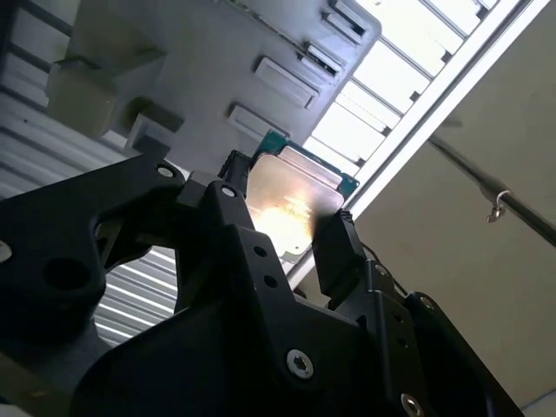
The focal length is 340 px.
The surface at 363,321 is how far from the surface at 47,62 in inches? 13.4 inches
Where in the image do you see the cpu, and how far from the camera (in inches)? 294,202, 5.6 inches
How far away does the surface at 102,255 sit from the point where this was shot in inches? 3.3 inches
